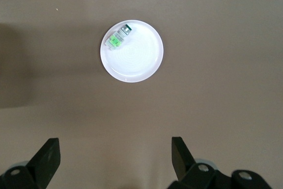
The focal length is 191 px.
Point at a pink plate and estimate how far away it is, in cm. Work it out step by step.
Position in the image: (139, 58)
Edge pixels: (109, 73), (154, 28)
Size in pixels = √((154 - 109)² + (73 - 28)²) = 64 px
Physical size ≈ 18.7 cm
Depth = focal length × physical size / size in pixels = 191 × 18.7 / 64 = 55.8 cm
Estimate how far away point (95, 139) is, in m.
0.65
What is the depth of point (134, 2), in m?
0.53
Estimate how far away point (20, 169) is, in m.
0.11
